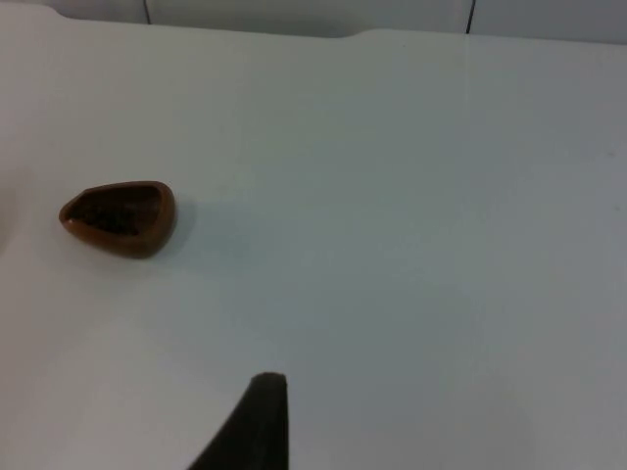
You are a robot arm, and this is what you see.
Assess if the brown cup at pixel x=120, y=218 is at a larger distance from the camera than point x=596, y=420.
yes

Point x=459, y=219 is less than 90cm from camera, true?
yes

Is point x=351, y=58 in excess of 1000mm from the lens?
no

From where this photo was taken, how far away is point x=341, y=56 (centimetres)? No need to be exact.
69cm

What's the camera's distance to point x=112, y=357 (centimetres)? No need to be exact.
44cm

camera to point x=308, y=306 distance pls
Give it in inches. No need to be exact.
18in

